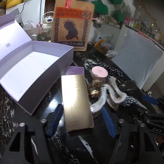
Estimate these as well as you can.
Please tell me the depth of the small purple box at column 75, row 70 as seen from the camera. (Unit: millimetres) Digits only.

219

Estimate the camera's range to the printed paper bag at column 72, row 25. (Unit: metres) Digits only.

0.239

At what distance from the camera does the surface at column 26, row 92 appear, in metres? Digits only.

0.107

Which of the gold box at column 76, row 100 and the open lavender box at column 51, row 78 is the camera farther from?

open lavender box

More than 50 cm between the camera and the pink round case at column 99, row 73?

No.

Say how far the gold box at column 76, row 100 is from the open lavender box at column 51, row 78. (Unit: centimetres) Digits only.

9.2

